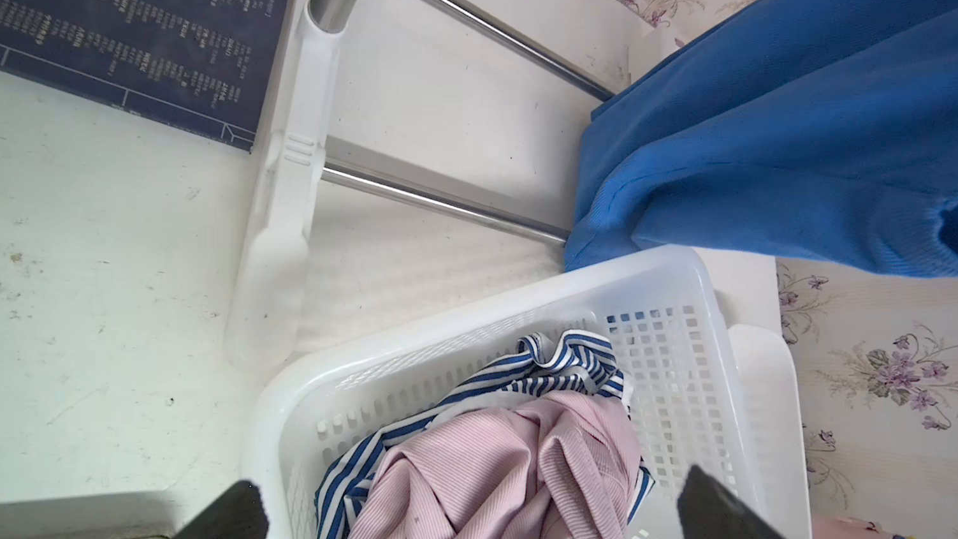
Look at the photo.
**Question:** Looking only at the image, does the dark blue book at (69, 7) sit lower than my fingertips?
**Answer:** No.

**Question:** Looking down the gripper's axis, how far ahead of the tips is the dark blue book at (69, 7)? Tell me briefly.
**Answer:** About 203 mm along the axis.

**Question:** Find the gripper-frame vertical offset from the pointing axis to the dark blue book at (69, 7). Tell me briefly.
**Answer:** Estimate: 97 mm up.

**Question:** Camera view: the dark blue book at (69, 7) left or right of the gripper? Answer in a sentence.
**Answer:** For the dark blue book at (69, 7), it's left.

